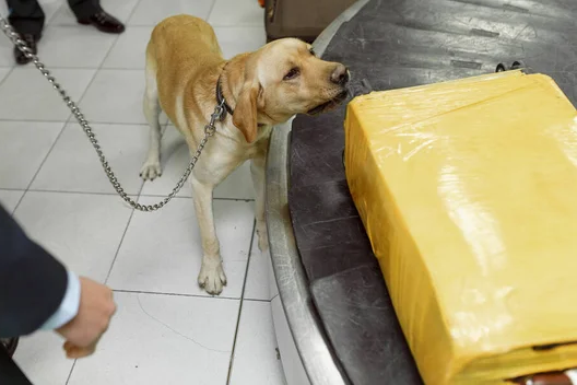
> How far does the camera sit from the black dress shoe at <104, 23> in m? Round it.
3.5 metres.
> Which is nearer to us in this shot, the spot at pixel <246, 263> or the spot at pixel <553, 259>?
The spot at pixel <553, 259>.
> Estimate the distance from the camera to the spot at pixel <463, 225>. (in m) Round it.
1.7 metres.
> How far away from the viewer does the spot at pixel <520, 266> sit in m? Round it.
1.6 metres.
